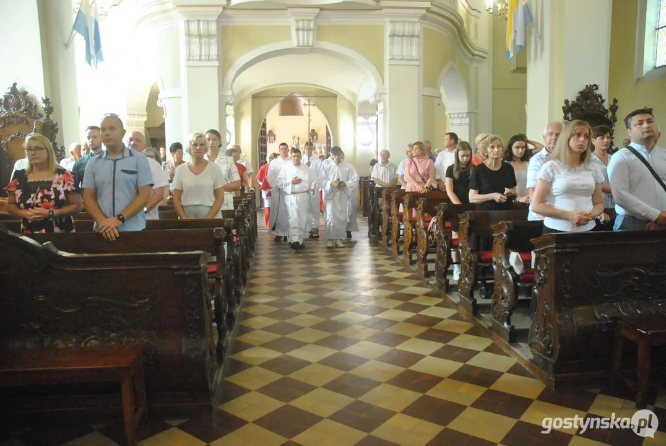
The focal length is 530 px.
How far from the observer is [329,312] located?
5.07 meters

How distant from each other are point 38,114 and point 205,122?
11.7 feet

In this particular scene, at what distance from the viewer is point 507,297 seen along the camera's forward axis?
4.01 m

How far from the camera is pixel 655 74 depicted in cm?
893

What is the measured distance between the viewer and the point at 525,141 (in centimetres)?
547

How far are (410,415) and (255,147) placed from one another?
1573 cm

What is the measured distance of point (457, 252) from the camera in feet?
18.7

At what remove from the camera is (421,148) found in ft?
25.4

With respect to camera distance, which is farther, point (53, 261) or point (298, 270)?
point (298, 270)

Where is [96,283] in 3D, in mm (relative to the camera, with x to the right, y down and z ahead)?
(-1292, 329, 2908)

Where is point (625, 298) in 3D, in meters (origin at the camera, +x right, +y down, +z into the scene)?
(1.85, 0.48, 3.37)

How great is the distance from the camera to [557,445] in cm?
264

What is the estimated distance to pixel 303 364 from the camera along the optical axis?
379 centimetres

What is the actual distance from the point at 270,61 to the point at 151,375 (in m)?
11.8

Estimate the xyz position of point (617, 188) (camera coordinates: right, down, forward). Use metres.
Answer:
(2.07, -0.25, 3.88)

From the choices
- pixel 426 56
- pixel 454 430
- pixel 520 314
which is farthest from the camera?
pixel 426 56

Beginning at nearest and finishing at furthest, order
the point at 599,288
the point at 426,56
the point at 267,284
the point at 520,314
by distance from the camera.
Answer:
the point at 599,288 → the point at 520,314 → the point at 267,284 → the point at 426,56

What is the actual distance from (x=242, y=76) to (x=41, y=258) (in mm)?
12797

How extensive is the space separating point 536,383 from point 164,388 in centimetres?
227

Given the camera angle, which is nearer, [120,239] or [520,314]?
[120,239]

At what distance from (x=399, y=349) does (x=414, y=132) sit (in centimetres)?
750

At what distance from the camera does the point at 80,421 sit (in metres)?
2.96

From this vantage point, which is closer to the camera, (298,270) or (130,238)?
(130,238)
